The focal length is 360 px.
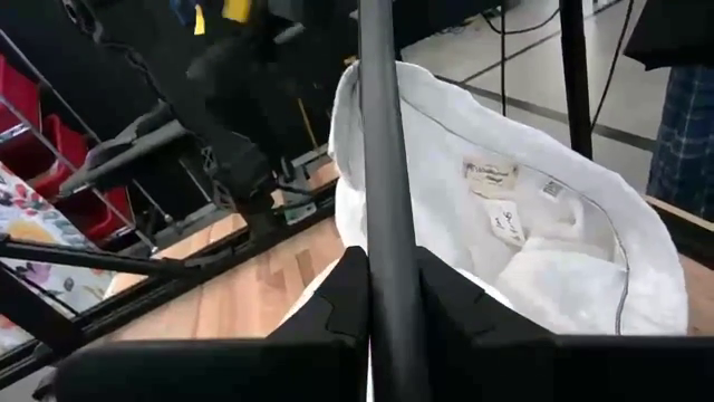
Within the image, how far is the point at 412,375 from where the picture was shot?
2.93 inches

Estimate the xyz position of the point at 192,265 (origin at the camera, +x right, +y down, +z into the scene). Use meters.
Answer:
(-0.253, 0.102, 0.565)

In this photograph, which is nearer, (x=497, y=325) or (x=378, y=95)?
(x=497, y=325)

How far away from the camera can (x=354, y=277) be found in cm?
8.0

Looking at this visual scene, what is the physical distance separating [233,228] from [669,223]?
0.603m

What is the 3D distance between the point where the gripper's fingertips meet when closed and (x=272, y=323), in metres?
0.368

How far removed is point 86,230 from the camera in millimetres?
1988

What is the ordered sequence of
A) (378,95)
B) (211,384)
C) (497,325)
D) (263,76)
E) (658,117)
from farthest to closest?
(658,117), (263,76), (378,95), (497,325), (211,384)

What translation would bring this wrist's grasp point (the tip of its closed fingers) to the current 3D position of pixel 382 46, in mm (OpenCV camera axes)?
(-1, -71, 12)

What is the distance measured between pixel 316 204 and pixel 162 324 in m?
0.289

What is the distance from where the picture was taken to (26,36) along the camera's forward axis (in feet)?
5.823

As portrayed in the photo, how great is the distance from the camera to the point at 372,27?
12.6 cm

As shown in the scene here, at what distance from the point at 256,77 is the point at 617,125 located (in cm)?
185.4

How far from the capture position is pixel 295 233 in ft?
1.889

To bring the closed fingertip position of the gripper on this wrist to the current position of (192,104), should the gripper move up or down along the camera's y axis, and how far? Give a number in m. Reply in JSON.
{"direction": "up", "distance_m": 0.143}

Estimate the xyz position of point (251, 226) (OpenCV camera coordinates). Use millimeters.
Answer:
(-160, 40, 567)

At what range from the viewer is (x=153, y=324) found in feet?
1.752

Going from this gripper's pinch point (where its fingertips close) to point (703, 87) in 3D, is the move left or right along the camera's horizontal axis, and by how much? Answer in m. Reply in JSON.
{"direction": "right", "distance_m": 0.357}

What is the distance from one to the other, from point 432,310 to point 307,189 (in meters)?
0.577

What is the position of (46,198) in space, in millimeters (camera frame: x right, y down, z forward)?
(-1557, -11, 1806)

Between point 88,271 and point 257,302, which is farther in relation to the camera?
point 88,271

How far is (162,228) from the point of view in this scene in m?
2.508

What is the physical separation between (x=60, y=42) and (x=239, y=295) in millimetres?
2136

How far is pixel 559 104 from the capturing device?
1.970m

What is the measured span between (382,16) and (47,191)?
2287 millimetres

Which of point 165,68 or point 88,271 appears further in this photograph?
point 88,271

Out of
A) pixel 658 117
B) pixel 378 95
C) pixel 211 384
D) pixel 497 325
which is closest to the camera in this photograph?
pixel 211 384
